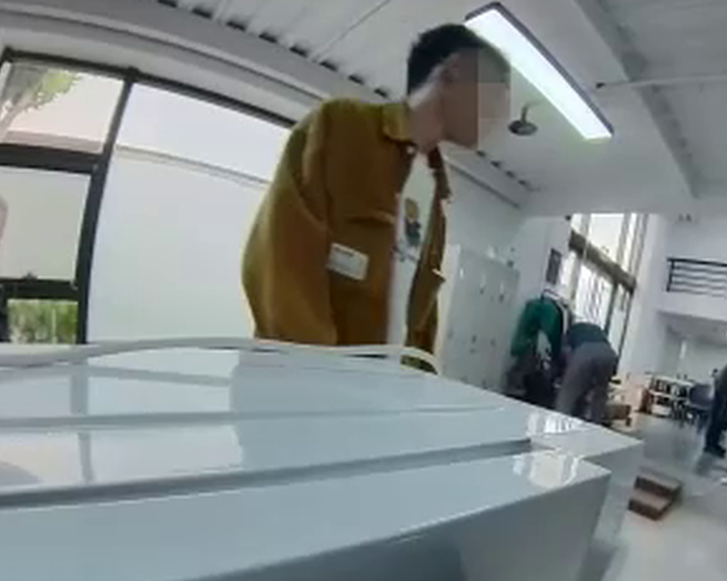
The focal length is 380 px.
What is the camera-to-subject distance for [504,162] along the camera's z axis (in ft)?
12.917

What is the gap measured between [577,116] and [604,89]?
1.414ft

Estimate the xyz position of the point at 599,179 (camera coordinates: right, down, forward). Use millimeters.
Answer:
(2337, -1297, 3554)

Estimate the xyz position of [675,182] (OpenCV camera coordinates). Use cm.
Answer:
(277.0, -123.0, 289.0)

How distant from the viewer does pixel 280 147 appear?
11.227 ft

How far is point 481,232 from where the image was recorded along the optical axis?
4.168 m

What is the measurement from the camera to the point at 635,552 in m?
1.487

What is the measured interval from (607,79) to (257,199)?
8.964 ft

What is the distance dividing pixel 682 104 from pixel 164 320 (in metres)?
3.993

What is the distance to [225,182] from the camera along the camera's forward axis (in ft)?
10.551

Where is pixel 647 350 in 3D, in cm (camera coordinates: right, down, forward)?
(445.0, 73.2, 490.7)

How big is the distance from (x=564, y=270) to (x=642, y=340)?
1903 millimetres

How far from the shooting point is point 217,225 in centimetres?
319.9

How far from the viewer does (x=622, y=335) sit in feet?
16.305

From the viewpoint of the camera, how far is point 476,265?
11.718ft

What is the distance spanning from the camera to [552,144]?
3.268m
